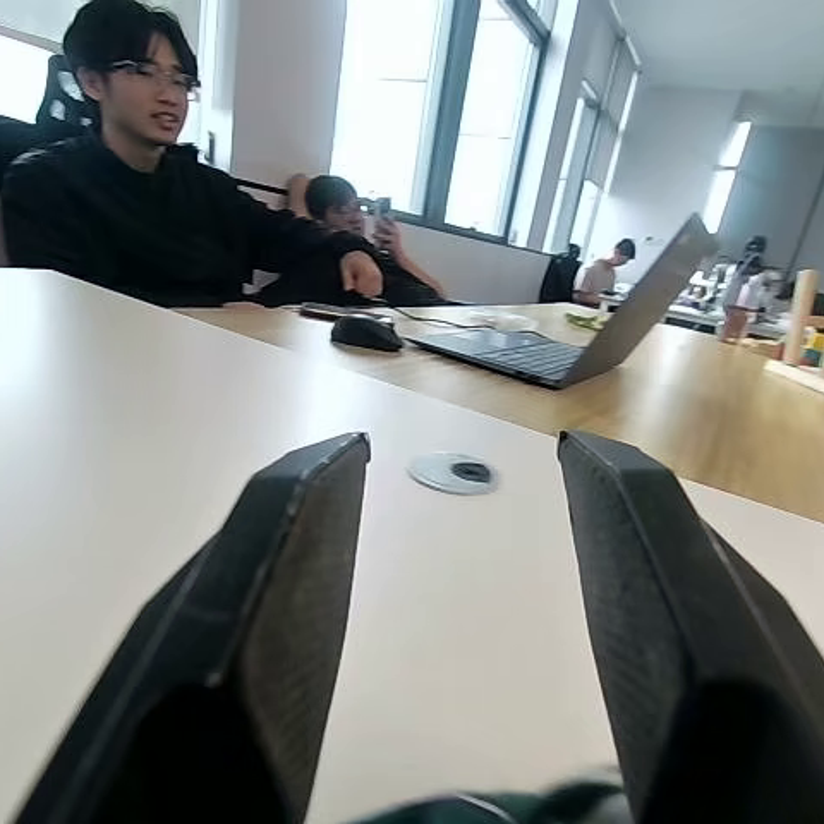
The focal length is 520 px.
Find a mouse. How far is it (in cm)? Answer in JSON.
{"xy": [357, 330], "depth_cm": 64.6}
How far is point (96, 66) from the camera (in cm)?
89.7
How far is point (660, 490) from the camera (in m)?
0.069
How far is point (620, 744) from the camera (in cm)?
6.8
